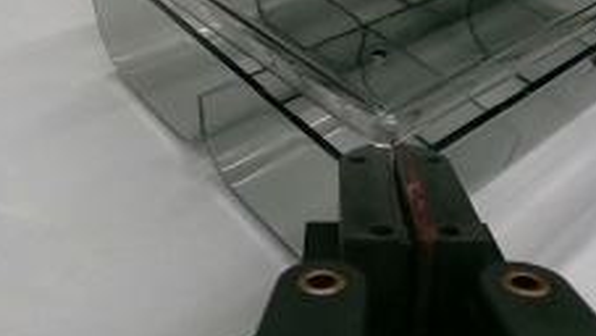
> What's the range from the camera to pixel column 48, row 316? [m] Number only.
0.133
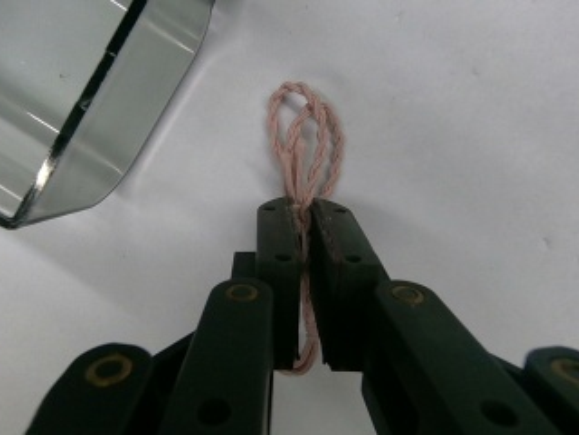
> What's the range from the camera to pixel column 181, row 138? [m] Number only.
0.110
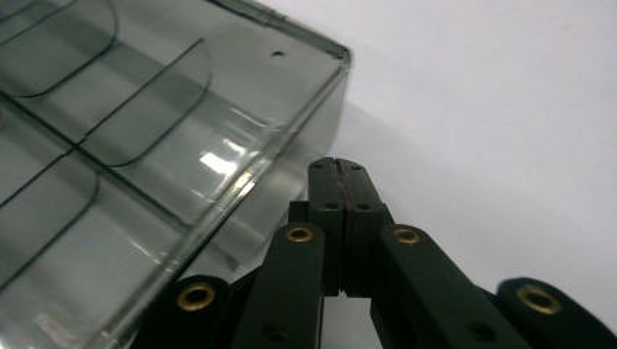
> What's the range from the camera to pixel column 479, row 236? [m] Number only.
0.115
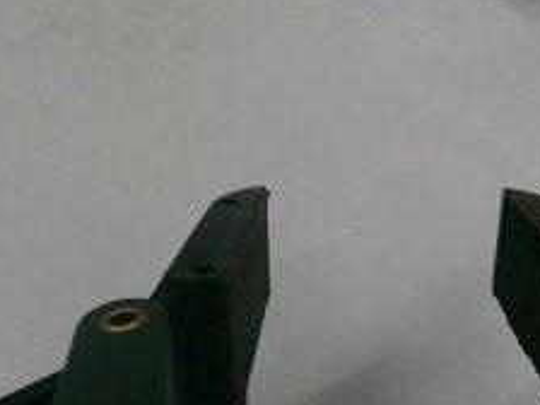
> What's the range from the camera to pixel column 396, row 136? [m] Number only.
0.188
